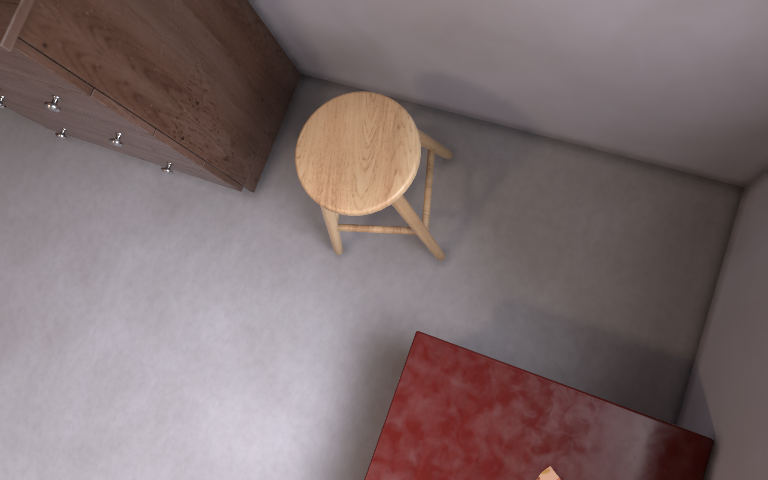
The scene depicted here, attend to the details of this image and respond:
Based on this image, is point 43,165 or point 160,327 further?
point 43,165

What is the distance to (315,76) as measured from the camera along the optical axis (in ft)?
6.093

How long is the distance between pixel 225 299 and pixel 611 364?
44.34 inches

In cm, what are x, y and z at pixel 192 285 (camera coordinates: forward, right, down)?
(180.6, -60.1, 14.3)

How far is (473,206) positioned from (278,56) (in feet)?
2.395

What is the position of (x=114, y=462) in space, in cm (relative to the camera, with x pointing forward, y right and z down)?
(174.1, -81.5, 67.3)

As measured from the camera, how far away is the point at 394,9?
128.3cm

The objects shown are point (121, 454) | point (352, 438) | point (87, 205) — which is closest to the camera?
point (352, 438)

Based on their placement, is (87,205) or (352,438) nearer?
(352,438)

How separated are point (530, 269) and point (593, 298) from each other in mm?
182

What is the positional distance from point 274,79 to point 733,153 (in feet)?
4.096

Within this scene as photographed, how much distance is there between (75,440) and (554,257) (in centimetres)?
155.0

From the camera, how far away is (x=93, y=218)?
1931 mm

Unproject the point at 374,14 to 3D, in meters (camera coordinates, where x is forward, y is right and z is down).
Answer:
(1.336, -0.022, -0.523)

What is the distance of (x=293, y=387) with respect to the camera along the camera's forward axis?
1673 millimetres

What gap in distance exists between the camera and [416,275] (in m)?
1.665

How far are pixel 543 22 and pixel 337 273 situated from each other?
0.908 meters

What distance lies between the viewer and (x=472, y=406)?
1.274 meters

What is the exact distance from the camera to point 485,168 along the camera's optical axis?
168.7 centimetres

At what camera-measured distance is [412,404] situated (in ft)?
4.271

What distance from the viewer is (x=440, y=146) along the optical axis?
1.595m

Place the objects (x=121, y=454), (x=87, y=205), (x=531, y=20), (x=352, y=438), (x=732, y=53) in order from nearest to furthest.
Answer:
1. (x=732, y=53)
2. (x=531, y=20)
3. (x=352, y=438)
4. (x=121, y=454)
5. (x=87, y=205)

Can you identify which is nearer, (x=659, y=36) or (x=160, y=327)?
(x=659, y=36)
